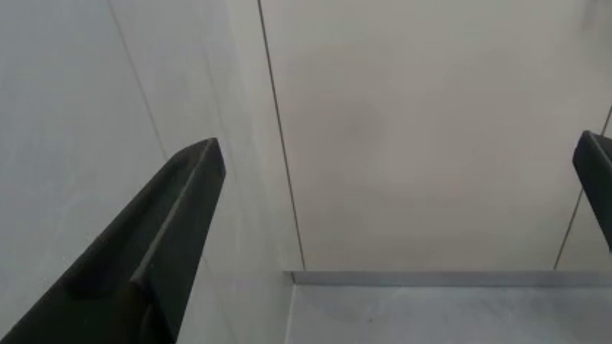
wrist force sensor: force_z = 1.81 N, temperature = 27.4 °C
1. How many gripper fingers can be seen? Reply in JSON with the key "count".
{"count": 2}
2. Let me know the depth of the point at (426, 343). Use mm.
749 millimetres
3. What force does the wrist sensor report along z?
1.81 N
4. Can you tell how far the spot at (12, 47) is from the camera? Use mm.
214 millimetres
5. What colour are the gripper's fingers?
Black or very dark grey
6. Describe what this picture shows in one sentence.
Two gripper fingers reach into view in front of plain, pale panels with thin seams between them and a grey strip along their lower edge.
